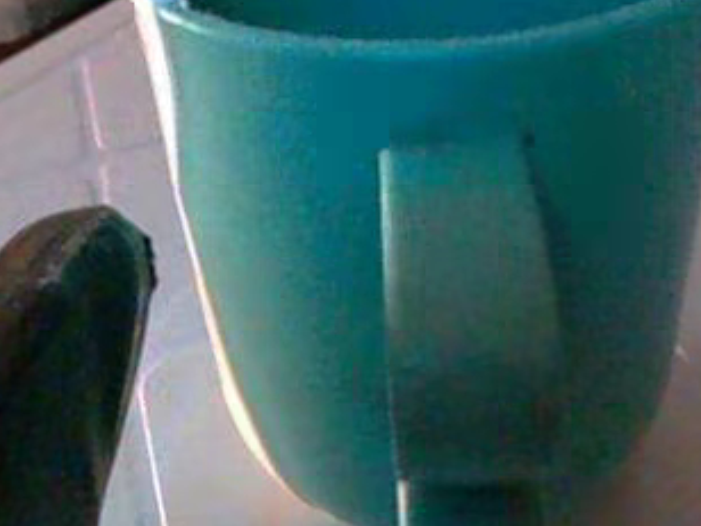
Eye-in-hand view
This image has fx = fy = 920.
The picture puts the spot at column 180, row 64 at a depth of 4 inches.
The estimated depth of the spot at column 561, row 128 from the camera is 4 inches.
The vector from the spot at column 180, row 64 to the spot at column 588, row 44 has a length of 2 inches.
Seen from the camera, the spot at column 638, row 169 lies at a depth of 4 inches.
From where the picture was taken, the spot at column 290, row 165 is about 4 inches away.
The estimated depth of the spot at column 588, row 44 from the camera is 4 inches.
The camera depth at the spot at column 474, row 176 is 3 inches.
